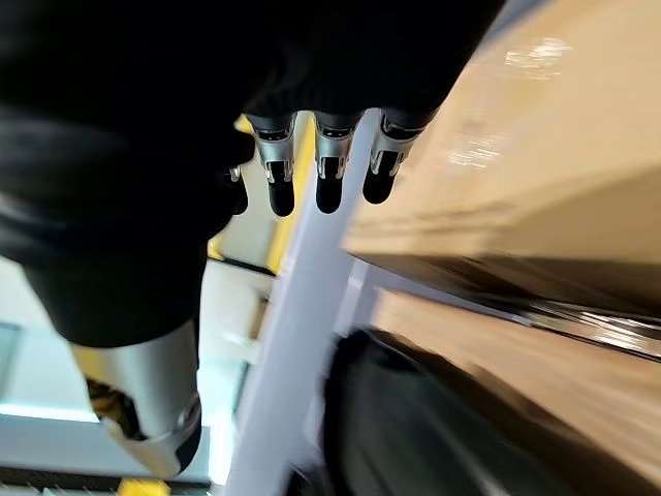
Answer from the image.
Prompt: which is deeper the surface at <300, 86> or the surface at <478, 409>
Response: surface at <478, 409>

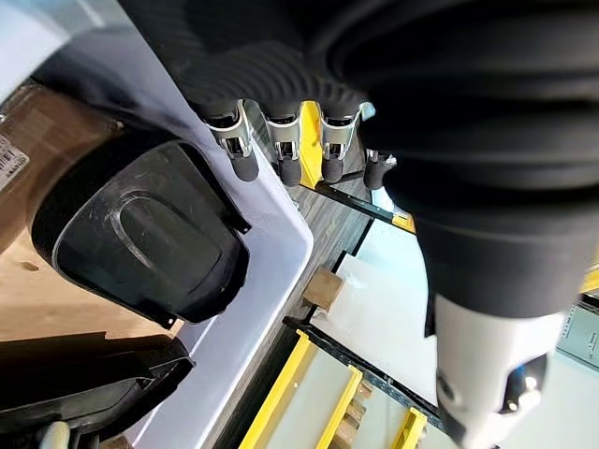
Prompt: which is deeper the surface at <172, 18> or the surface at <149, 383>
Response: surface at <149, 383>

